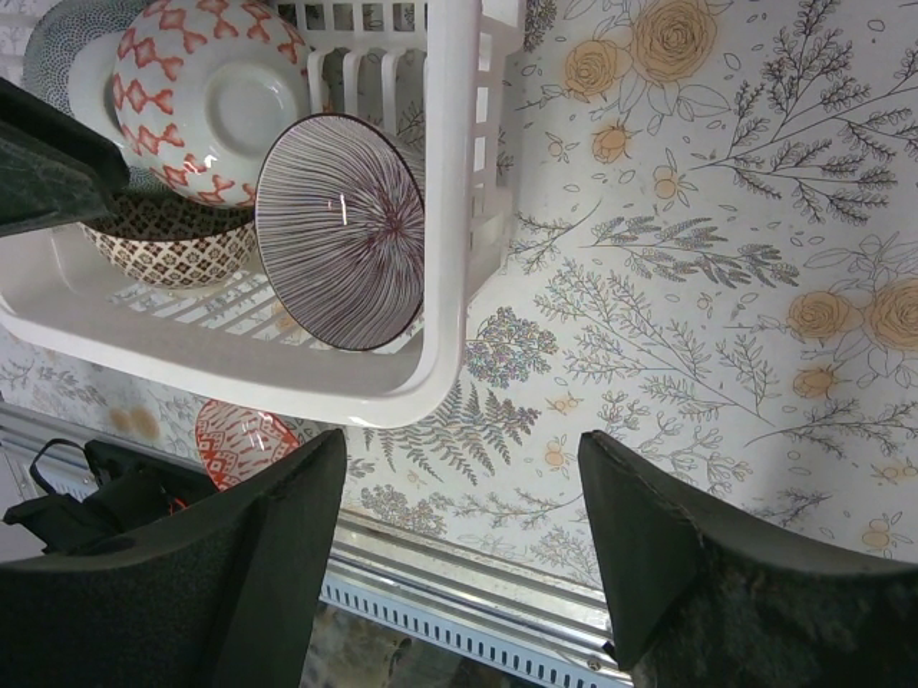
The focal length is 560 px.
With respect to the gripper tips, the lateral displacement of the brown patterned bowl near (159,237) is 170 millimetres to the left.
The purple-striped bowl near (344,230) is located 204 millimetres from the end effector's fingertips.
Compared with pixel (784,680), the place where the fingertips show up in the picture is higher.
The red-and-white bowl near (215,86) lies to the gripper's left.
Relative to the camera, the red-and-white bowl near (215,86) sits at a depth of 267 millimetres.
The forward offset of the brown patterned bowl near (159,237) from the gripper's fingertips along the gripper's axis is 167 millimetres.
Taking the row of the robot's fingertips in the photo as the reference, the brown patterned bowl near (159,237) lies above it.
